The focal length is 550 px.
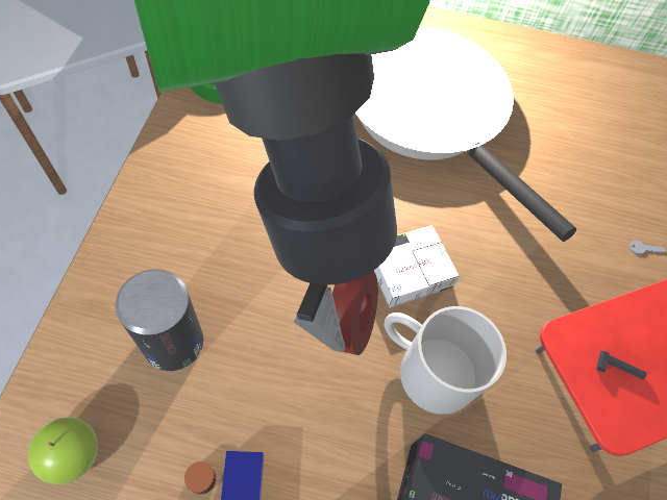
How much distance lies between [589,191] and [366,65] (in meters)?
0.613

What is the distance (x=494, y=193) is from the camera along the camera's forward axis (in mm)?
748

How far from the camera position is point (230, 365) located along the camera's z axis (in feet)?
1.988

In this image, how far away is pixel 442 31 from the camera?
830 millimetres

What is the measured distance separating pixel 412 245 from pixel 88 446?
40.5 cm

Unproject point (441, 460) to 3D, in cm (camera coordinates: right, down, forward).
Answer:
(10.0, 19.5, 51.1)

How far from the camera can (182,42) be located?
19.2cm

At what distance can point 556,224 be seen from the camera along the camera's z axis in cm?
64.7

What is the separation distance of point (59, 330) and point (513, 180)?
0.562 m

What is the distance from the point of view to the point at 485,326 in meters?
0.563

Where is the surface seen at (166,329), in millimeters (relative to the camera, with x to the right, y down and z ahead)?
(-151, 72, 497)

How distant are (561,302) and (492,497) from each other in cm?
27.3

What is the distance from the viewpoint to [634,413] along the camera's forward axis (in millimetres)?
545

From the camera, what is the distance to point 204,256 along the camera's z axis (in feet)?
2.190

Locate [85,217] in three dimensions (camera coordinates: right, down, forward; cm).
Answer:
(-76.5, -10.2, 169.4)

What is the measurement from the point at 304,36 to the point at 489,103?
0.660 meters

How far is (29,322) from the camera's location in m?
1.521
